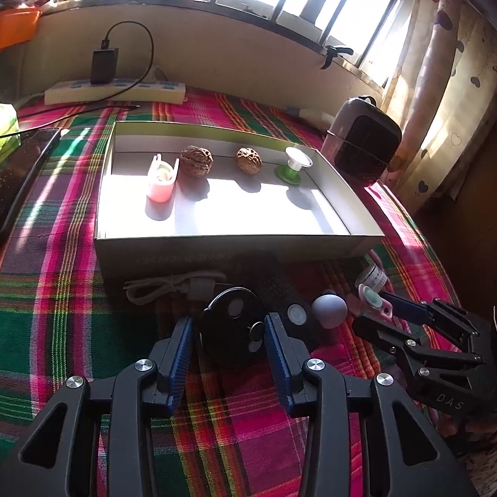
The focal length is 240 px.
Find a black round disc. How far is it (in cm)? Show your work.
Location: (233, 337)
Endpoints: (203, 348), (263, 306)
Size in the image = √((263 − 203)² + (348 − 306)²) = 73 px
True size ≈ 3.7 cm
Depth = focal length × true size ÷ size in the image = 240 × 3.7 ÷ 73 = 12.2 cm
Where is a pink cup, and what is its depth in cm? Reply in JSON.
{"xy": [162, 182], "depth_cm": 16.3}
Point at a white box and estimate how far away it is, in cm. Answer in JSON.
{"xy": [229, 245], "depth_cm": 13.1}
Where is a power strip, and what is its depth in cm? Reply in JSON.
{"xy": [112, 89], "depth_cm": 27.2}
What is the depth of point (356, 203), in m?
0.223
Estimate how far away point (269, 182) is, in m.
0.242
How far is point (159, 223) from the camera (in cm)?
16.2
